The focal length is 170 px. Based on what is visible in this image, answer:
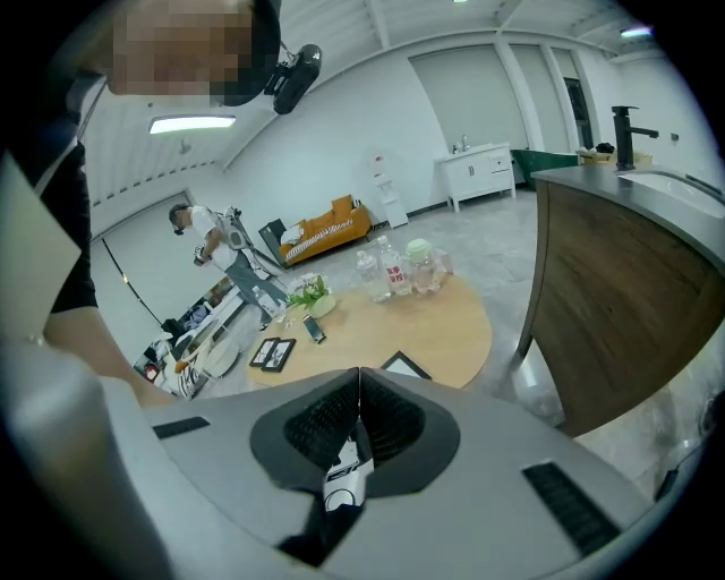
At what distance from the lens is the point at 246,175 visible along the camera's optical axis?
109.20 inches

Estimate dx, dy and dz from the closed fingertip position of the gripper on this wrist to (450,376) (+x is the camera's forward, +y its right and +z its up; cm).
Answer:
(21.7, 20.0, -14.6)

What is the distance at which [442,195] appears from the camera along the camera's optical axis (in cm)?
249.3

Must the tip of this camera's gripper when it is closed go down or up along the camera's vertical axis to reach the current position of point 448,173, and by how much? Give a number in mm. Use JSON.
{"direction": "up", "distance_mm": 1552}

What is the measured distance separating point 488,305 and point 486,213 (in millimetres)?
1602

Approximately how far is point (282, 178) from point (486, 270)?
3516mm

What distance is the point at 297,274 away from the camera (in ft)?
9.64

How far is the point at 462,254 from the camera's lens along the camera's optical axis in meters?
1.38

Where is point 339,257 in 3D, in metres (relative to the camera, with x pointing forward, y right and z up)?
(2.669, -0.360, 0.444)

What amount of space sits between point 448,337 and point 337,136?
3.19m

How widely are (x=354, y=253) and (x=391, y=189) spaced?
1.13m

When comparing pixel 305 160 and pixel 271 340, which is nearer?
pixel 271 340

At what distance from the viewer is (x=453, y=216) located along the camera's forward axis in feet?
6.91

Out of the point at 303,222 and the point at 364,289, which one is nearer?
the point at 364,289

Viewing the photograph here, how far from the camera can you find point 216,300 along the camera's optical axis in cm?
253.4

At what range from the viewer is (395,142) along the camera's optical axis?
2149 millimetres

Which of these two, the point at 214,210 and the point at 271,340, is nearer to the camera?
the point at 271,340

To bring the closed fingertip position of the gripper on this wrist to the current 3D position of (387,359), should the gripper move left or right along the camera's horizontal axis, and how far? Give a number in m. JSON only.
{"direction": "right", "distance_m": 0.076}

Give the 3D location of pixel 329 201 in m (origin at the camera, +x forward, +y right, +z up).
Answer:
(2.919, -0.603, 1.554)

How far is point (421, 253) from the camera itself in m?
0.48

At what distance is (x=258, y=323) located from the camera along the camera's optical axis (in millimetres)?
2065

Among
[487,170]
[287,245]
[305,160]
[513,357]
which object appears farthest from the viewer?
[287,245]

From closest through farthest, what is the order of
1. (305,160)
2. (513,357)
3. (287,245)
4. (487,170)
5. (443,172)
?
(513,357)
(487,170)
(443,172)
(305,160)
(287,245)

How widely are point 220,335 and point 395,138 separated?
13.697 feet

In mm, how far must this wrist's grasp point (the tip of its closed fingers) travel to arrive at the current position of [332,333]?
525

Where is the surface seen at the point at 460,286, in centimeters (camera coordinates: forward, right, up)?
(52.2, 32.7, -0.1)

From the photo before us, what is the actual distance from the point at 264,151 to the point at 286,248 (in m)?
1.97
